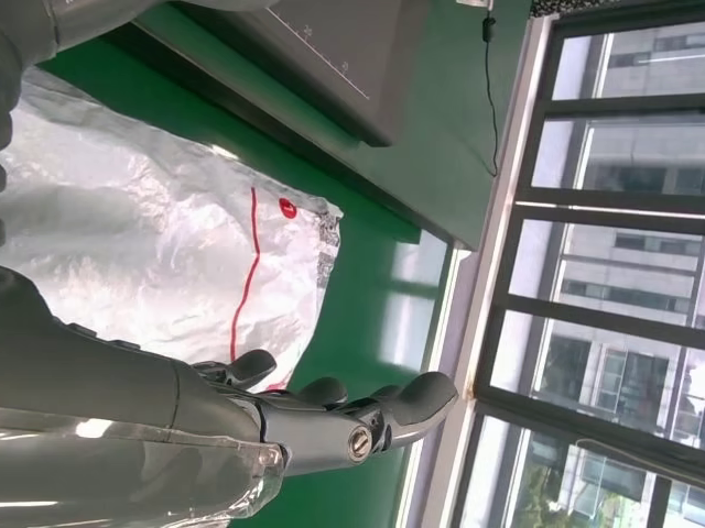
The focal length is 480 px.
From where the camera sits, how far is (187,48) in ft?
0.994

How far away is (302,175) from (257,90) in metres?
0.126

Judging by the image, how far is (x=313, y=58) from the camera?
1.146 ft

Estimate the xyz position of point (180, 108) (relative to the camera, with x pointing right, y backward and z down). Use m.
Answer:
(-0.132, -0.358, -0.120)

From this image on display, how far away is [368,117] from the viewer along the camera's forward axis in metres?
0.418

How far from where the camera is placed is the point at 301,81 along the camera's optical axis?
36.0 cm

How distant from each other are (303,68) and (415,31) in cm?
15.9

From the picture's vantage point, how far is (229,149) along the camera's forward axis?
1.309 ft

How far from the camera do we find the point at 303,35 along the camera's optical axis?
1.100ft

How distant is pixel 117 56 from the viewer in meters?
0.315

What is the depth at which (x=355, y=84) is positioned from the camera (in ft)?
1.290

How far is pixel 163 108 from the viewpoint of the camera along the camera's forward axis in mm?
347

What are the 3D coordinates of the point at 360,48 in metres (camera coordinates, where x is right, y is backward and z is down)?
(0.006, -0.389, -0.176)

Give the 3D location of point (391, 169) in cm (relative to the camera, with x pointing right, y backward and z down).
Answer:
(4.2, -52.1, -10.2)
